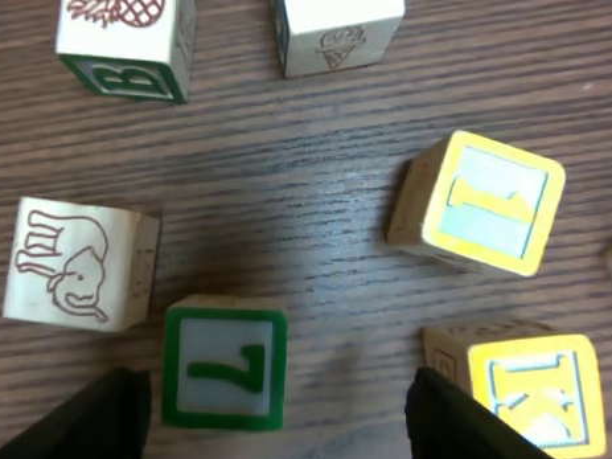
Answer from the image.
Looking at this photo's reflection in a mirror, which side of the picture is the pineapple cube at pixel (126,48) on, left or right?
right
Which of the pineapple cube at pixel (126,48) or the ice-cream cube at pixel (337,32) could be slid right, as the camera sees it, without getting any closer to the other?
the ice-cream cube
Looking from the camera, on which side of the elephant cube at pixel (77,259) would you find the ice-cream cube at pixel (337,32), right or left?
right
During a left-to-right gripper sweep in the camera's view, is the elephant cube at pixel (77,259) reached before or after the gripper's present spot?
before
